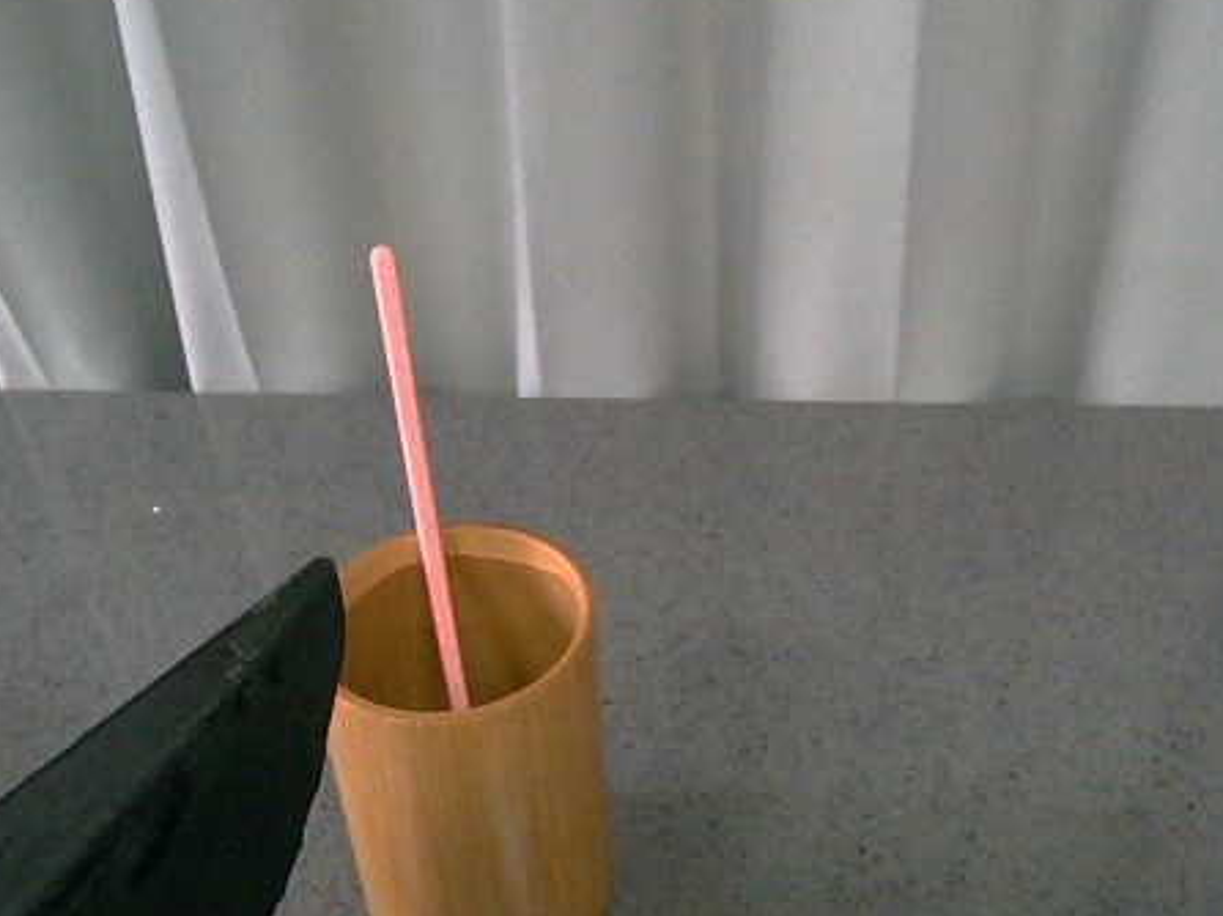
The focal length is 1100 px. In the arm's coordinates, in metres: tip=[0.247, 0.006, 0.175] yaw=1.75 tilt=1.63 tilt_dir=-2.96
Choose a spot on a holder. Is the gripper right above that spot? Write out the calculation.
Holder: at (473, 799)
Where the gripper would land: below the picture
Error right in the picture ≈ -0.069 m
Error up in the picture ≈ 0.125 m
Picture right, in the arm's axes = (cos(yaw), sin(yaw)) = (cos(1.75), sin(1.75)) = (-0.178, 0.984)
Picture up, in the arm's axes = (-sin(yaw), cos(yaw)) = (-0.984, -0.178)
Move = error right × picture right + error up × picture up = -0.069 × (-0.178, 0.984) + 0.125 × (-0.984, -0.178) = (-0.111, -0.090) m
Goal = tip + move = (0.247, 0.006) + (-0.111, -0.090) = (0.136, -0.084) m
Distance to move = √((-0.111)² + (-0.090)²) = 0.143 m
Lined up (within 0.02 m)? 0.143 ≥ 0.02, so no
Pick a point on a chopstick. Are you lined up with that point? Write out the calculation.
Chopstick: at (415, 467)
Where the gripper would land: below the picture
Error right in the picture ≈ -0.093 m
Error up in the picture ≈ 0.203 m
Picture right, in the arm's axes = (cos(yaw), sin(yaw)) = (cos(1.75), sin(1.75)) = (-0.178, 0.984)
Picture up, in the arm's axes = (-sin(yaw), cos(yaw)) = (-0.984, -0.178)
Move = error right × picture right + error up × picture up = -0.093 × (-0.178, 0.984) + 0.203 × (-0.984, -0.178) = (-0.183, -0.128) m
Goal = tip + move = (0.247, 0.006) + (-0.183, -0.128) = (0.064, -0.122) m
Distance to move = √((-0.183)² + (-0.128)²) = 0.223 m
Lined up (within 0.02 m)? 0.223 ≥ 0.02, so no
